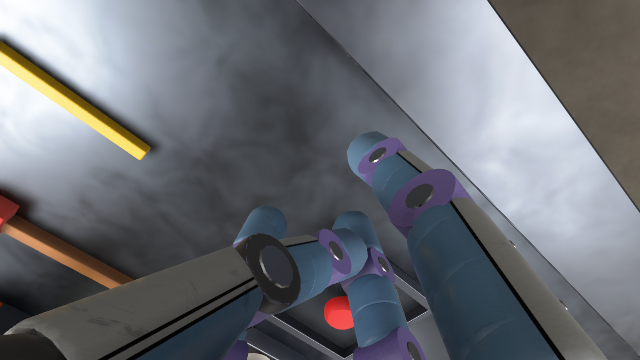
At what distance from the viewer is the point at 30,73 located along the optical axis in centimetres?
33.8

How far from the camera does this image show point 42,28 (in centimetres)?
33.0

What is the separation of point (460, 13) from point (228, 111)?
0.23 metres

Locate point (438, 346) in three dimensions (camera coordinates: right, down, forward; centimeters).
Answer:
(18.6, 26.1, 57.1)

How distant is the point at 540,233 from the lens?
0.34 meters

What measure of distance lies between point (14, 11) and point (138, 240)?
0.27 meters

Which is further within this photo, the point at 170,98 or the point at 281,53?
the point at 170,98

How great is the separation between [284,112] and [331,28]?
0.13m

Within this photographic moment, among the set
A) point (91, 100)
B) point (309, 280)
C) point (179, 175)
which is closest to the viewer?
point (309, 280)

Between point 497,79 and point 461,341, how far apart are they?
0.824 feet

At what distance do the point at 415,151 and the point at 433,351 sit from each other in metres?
0.36

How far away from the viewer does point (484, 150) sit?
299 mm

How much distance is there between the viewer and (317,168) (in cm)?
40.3

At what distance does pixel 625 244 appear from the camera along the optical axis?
34.9cm

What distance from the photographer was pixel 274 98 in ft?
1.18

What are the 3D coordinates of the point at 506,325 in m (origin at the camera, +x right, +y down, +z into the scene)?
(0.030, 0.024, 0.059)

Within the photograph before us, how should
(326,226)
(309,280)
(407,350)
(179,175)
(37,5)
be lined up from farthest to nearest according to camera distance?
(326,226) → (179,175) → (37,5) → (407,350) → (309,280)

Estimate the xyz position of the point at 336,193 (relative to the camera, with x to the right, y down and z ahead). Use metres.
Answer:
(0.019, 0.016, 0.420)

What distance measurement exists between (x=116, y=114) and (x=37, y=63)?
0.08 metres

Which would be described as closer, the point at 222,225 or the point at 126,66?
the point at 126,66

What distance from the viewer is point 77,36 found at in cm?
33.3

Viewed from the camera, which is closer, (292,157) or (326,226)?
(292,157)

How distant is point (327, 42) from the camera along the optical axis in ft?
1.09
